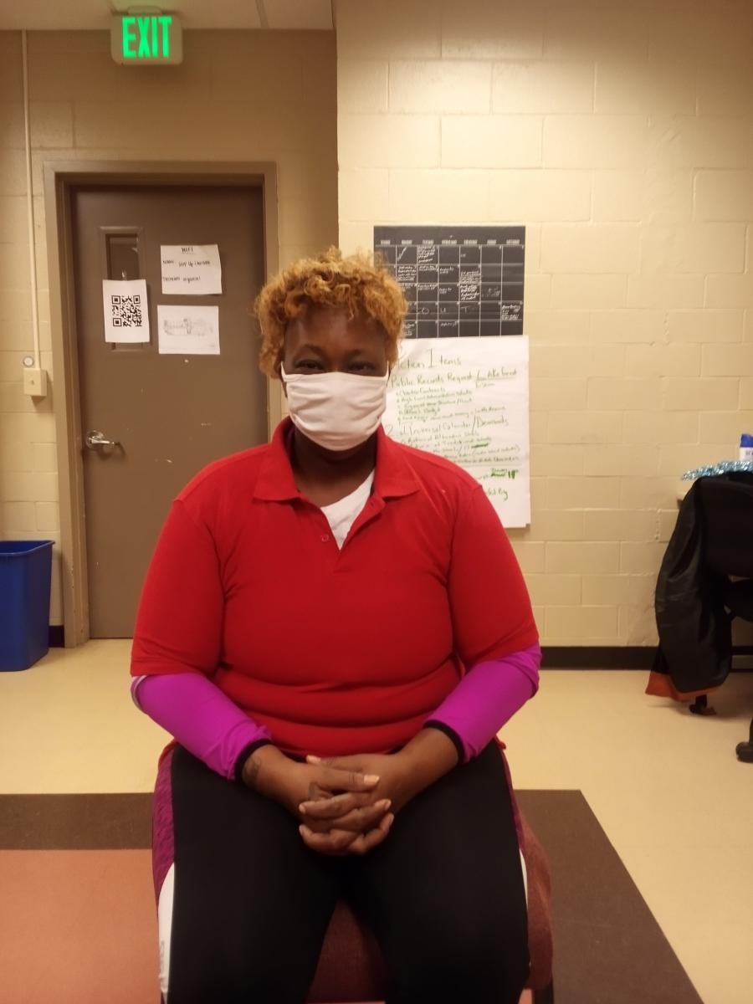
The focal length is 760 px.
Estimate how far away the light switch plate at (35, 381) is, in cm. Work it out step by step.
Edges: (36, 366), (36, 400)
Actual span ≈ 15.1 cm
Apparent span = 400 - 366 = 34 px
Depth = focal length * actual span / apparent span = 760 * 15.1 / 34 = 337.5 cm
